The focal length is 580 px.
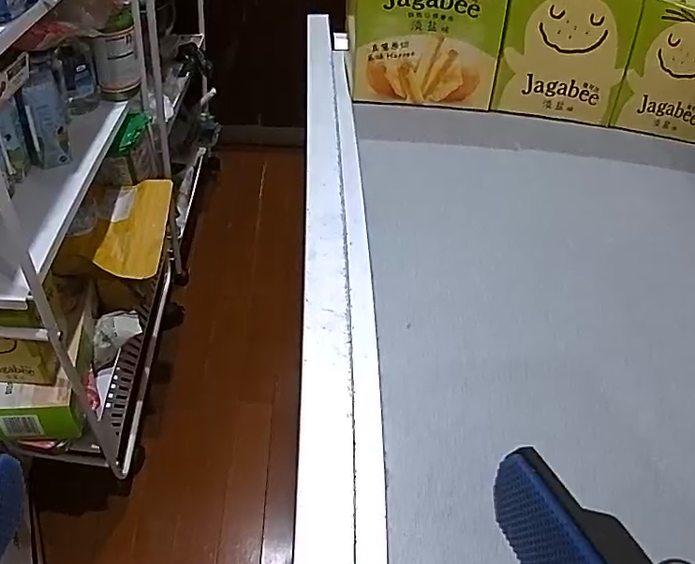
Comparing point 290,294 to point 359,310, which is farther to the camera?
point 290,294

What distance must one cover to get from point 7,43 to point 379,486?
0.483 meters

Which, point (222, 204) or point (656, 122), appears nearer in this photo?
point (656, 122)

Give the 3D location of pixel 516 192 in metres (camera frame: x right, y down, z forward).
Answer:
(0.102, -0.053, 0.332)

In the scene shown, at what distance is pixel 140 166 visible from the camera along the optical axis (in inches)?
34.66

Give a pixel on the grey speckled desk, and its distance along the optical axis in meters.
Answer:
[618,327], 0.261 meters

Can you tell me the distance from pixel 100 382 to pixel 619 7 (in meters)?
0.792

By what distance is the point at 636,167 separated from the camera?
0.374 m

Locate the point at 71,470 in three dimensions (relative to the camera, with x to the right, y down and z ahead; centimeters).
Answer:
(-47.2, 33.0, 87.9)

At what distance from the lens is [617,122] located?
16.07 inches

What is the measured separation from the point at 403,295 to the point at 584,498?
12.1cm

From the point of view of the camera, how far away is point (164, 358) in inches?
42.51

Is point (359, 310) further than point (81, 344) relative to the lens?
No

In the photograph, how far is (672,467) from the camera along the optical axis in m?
0.206

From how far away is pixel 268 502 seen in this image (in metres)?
0.901

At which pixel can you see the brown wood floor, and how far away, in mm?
(206,486), 905 mm

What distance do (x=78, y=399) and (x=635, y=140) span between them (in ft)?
2.195

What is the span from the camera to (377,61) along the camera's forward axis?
1.215 feet

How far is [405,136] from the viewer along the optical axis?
14.45 inches
